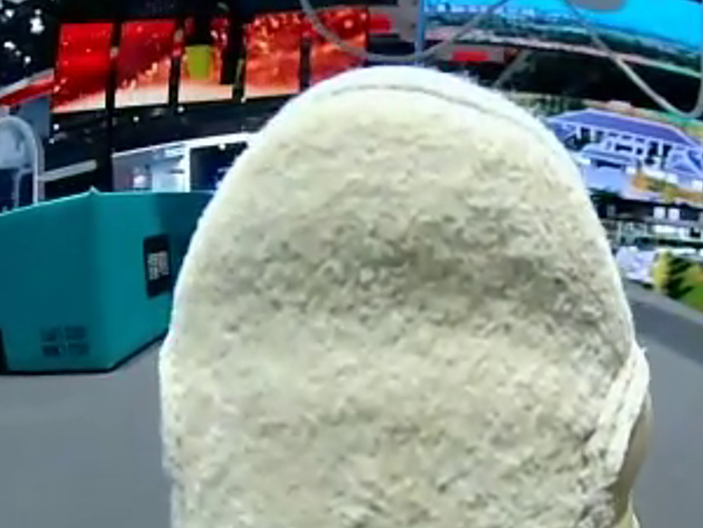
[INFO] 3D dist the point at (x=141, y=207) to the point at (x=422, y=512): 43.7 centimeters
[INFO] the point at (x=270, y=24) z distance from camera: 480.4 centimeters
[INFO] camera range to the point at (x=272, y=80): 491.2 centimeters
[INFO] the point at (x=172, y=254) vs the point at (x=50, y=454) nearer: the point at (x=50, y=454)
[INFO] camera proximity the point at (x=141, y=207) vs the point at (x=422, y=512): the point at (x=422, y=512)
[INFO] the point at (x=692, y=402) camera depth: 24.0 centimeters
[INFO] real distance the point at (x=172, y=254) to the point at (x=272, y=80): 486.3 centimeters
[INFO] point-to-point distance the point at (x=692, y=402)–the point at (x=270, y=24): 539.2 centimeters
